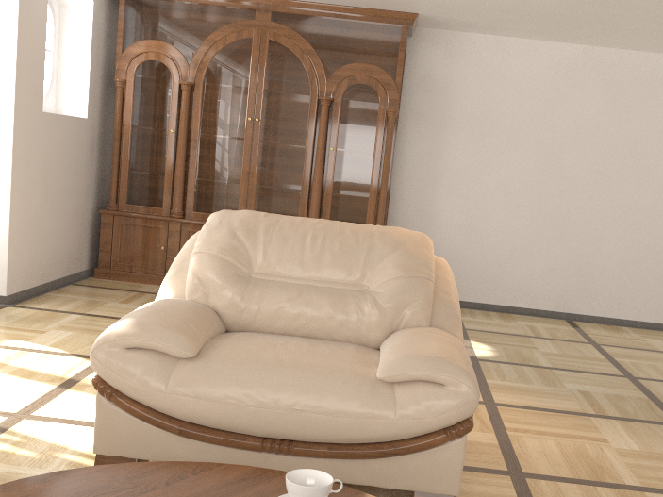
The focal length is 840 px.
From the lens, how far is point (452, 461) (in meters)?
2.74

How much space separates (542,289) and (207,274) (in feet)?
14.8

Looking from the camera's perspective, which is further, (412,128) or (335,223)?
(412,128)

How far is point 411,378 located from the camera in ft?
8.90

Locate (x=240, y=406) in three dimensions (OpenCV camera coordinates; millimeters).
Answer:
(-299, 519, 2732)

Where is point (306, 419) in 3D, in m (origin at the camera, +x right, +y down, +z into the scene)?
(-0.08, 0.56, 2.72)

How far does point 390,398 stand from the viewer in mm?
2720

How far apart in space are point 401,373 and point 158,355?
808 mm

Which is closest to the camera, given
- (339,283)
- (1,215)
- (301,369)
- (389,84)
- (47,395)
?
(301,369)

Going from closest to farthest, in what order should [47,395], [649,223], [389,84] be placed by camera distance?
[47,395] → [389,84] → [649,223]

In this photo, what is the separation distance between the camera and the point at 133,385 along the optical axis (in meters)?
2.75

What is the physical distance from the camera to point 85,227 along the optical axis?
263 inches

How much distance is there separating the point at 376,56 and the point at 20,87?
2.60 meters

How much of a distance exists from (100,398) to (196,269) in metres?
0.69

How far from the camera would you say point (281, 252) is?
131 inches

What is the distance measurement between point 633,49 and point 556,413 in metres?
3.87

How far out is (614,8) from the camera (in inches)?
212

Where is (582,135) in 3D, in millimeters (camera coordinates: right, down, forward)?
(2106, -950, 6987)

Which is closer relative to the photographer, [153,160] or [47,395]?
[47,395]

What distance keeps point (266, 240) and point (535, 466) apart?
1435 millimetres

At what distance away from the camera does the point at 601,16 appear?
5.70 metres

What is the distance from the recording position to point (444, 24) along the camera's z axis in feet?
22.1

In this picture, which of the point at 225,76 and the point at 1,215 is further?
the point at 225,76
